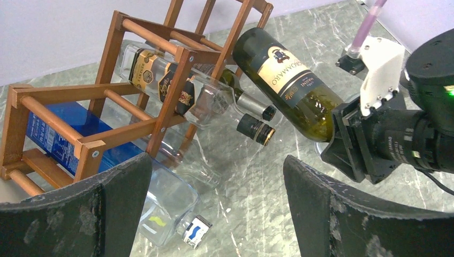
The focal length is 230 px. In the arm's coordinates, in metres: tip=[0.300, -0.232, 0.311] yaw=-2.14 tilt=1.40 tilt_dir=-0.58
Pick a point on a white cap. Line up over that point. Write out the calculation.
White cap: pixel (199, 227)
Spot straight below the gripper: (216, 221)
Error right in the image ≈ -0.019 m
Error up in the image ≈ -0.026 m
Image right, in the arm's axes = (cos(yaw), sin(yaw)) = (cos(-2.14), sin(-2.14)) = (-0.539, -0.842)
Image up, in the arm's axes = (-sin(yaw), cos(yaw)) = (0.842, -0.539)
Move = error right × image right + error up × image up = -0.019 × (-0.539, -0.842) + (-0.026) × (0.842, -0.539) = (-0.012, 0.030) m
Target = tip + move = (0.300, -0.232) + (-0.012, 0.030) = (0.288, -0.202) m
Length of the move = √((-0.012)² + 0.030²) = 0.032 m
Lined up already (within 0.02 m)? 0.032 ≥ 0.02, so no
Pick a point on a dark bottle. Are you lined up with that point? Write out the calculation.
Dark bottle: pixel (301, 96)
Spot straight below the gripper: (216, 221)
Error right in the image ≈ 0.116 m
Error up in the image ≈ 0.143 m
Image right, in the arm's axes = (cos(yaw), sin(yaw)) = (cos(-2.14), sin(-2.14)) = (-0.539, -0.842)
Image up, in the arm's axes = (-sin(yaw), cos(yaw)) = (0.842, -0.539)
Move = error right × image right + error up × image up = 0.116 × (-0.539, -0.842) + 0.143 × (0.842, -0.539) = (0.058, -0.175) m
Target = tip + move = (0.300, -0.232) + (0.058, -0.175) = (0.358, -0.407) m
Length of the move = √(0.058² + (-0.175)²) = 0.184 m
Lined up (within 0.02 m)? 0.184 ≥ 0.02, so no
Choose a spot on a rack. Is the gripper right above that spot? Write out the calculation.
Rack: pixel (21, 161)
Spot straight below the gripper: (216, 221)
Error right in the image ≈ -0.251 m
Error up in the image ≈ 0.047 m
Image right, in the arm's axes = (cos(yaw), sin(yaw)) = (cos(-2.14), sin(-2.14)) = (-0.539, -0.842)
Image up, in the arm's axes = (-sin(yaw), cos(yaw)) = (0.842, -0.539)
Move = error right × image right + error up × image up = -0.251 × (-0.539, -0.842) + 0.047 × (0.842, -0.539) = (0.175, 0.186) m
Target = tip + move = (0.300, -0.232) + (0.175, 0.186) = (0.475, -0.046) m
Length of the move = √(0.175² + 0.186²) = 0.255 m
Lined up (within 0.02 m)? 0.255 ≥ 0.02, so no
